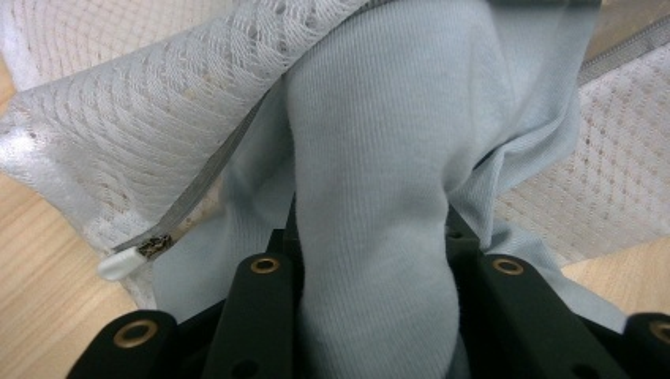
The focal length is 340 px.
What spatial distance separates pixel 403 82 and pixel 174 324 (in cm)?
6.5

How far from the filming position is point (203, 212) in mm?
142

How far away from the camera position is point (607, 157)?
0.149 meters

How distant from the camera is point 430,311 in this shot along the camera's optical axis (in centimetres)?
6.3

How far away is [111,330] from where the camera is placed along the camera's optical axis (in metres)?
0.061

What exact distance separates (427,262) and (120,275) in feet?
0.395

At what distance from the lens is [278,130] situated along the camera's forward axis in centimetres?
11.3

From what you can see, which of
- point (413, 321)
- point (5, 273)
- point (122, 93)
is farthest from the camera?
point (5, 273)

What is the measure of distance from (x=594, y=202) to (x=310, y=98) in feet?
0.484

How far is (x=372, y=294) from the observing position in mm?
63

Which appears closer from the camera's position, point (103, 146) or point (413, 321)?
point (413, 321)

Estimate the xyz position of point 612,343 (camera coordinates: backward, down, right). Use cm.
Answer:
(-6.3, 2.9, 5.2)

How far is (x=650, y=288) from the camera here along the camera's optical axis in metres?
0.157

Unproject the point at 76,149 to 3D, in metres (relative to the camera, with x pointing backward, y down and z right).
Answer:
(-0.096, -0.011, -0.073)

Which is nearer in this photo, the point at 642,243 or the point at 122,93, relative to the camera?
the point at 122,93

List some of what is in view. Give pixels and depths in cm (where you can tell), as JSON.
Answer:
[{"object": "pale blue knitted cotton garment", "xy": [372, 158], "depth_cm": 6.8}, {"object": "wooden table", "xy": [38, 300], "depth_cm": 14.2}, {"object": "white mesh laundry bag", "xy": [119, 119]}]

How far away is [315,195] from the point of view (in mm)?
73

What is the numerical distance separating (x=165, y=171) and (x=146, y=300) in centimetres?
5.7
